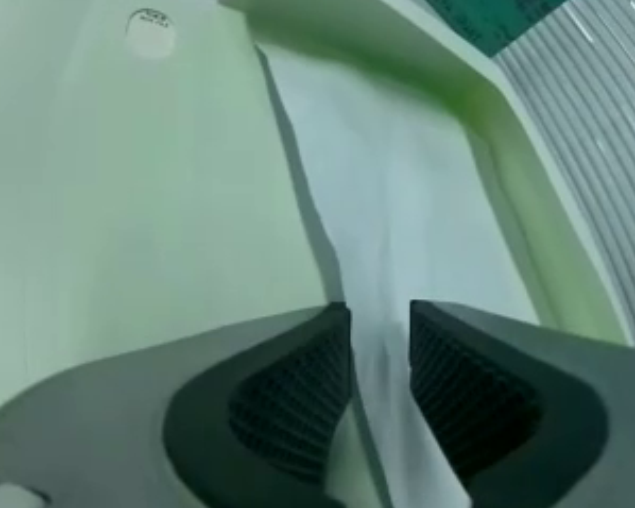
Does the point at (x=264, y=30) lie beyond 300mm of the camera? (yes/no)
no
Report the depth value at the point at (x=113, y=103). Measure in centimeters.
11.7cm
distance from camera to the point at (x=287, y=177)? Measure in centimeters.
13.8cm
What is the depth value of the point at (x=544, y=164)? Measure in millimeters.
173mm
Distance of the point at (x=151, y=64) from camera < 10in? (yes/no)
yes
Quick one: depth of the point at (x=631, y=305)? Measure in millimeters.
438mm
